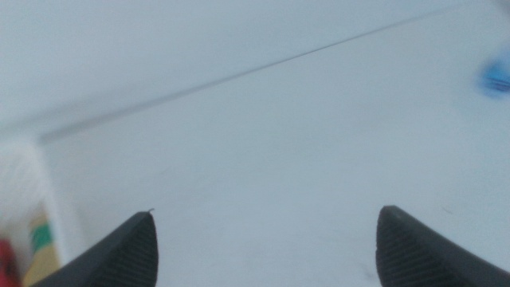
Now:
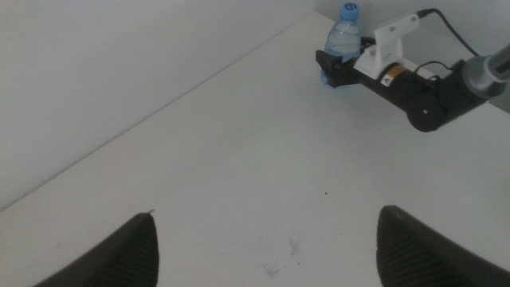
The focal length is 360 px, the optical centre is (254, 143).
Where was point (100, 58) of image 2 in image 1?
out of view
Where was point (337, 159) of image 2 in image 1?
[480, 178]
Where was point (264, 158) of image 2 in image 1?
[397, 148]
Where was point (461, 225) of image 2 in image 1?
out of view
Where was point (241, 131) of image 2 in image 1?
[375, 109]
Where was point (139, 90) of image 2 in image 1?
[285, 29]
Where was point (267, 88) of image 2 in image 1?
[415, 68]
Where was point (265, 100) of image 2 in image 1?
[411, 82]
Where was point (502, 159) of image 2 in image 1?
out of view
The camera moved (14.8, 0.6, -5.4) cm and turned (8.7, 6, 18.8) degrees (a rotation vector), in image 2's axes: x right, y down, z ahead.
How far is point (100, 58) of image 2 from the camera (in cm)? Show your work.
Match in image 1: out of view, so can't triangulate
Depth ~ 55.7 cm
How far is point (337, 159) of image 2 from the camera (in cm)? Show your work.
Match in image 1: (480, 178)
Lens distortion: small
With the camera's turn undone = (480, 178) rotated by (-8.7, -6, -18.8) degrees = (441, 164)
Parallax in x = 441 - 337 = 104 px
Pixels from centre = 441 - 254 = 187 px
Depth = (focal length * move right - pixels from centre * move ahead) / parallax = (360 * 14.8 - 187 * (-5.4)) / 104 = (5328 - (-1009.8)) / 104 = 6337.8 / 104 = 60.9 cm
